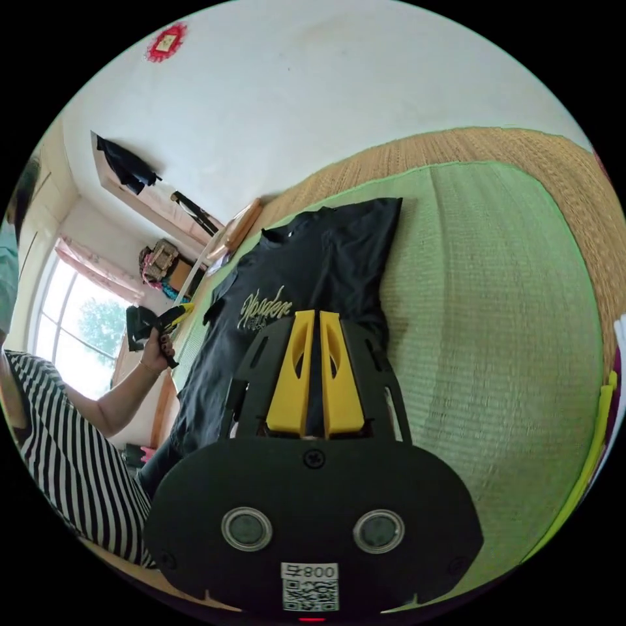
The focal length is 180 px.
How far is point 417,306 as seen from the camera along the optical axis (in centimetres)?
26.7

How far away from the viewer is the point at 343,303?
34.5cm

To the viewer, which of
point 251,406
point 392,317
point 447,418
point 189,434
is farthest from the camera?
point 189,434

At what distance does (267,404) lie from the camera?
6.5 cm

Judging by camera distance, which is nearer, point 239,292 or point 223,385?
point 223,385

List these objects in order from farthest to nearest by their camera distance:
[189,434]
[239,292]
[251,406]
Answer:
[239,292]
[189,434]
[251,406]

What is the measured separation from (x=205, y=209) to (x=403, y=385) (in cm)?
207.3

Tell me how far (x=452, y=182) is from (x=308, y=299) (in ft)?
1.569

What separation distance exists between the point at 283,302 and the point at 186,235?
3.049m

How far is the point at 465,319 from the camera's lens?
0.684ft

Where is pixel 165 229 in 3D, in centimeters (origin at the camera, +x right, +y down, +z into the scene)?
(-234.5, -141.7, 209.3)

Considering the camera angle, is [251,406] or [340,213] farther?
[340,213]

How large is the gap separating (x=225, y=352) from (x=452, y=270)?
2.169ft

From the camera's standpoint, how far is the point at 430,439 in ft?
0.579

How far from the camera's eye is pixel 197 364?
68.8 centimetres

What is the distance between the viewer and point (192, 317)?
1.120 m

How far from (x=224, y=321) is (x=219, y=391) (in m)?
0.297

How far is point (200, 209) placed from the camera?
4.707ft

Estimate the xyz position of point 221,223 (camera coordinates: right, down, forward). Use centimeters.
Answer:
(-96.1, -98.6, 158.5)

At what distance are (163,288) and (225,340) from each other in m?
3.169

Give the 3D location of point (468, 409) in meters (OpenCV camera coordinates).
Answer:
(0.193, 0.113, 0.163)

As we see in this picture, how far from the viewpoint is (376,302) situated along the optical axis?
0.295m
